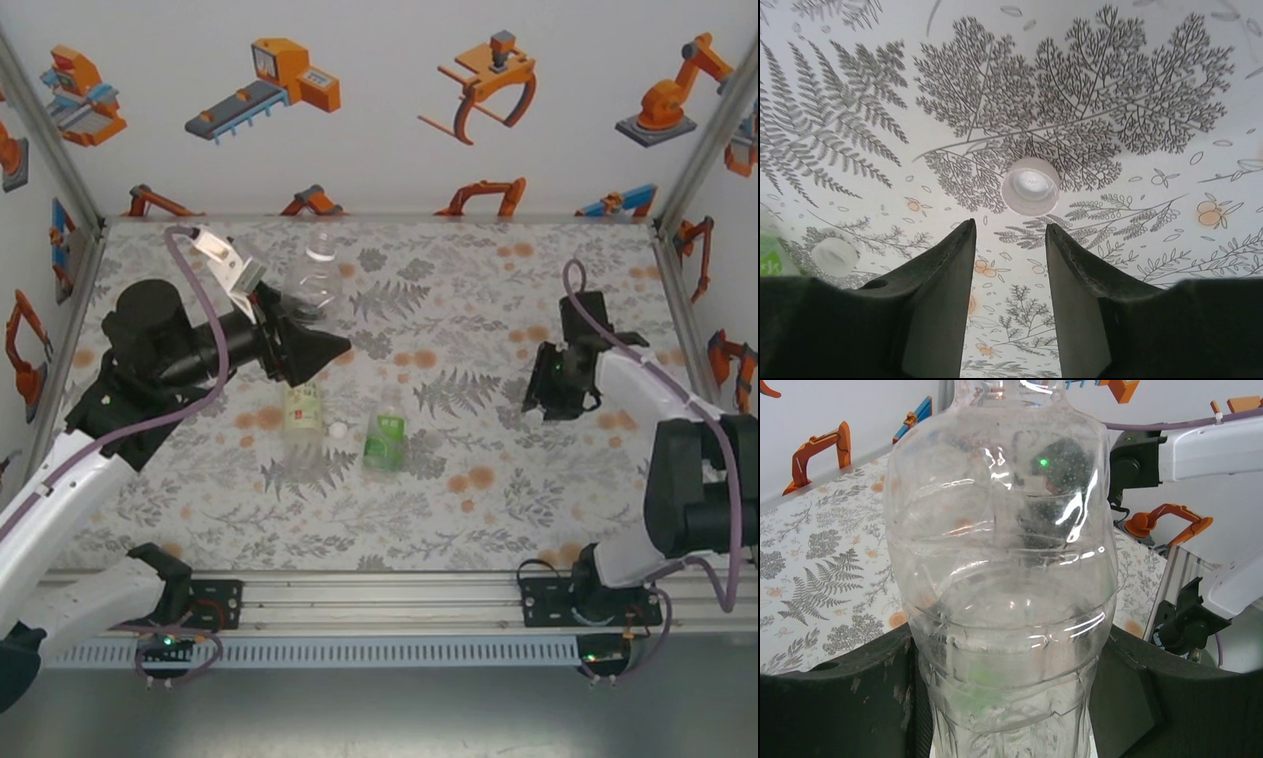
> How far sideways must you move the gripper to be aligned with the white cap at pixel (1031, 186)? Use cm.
Right by 1.2 cm
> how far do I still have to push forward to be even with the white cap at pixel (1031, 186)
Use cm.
3.2 cm
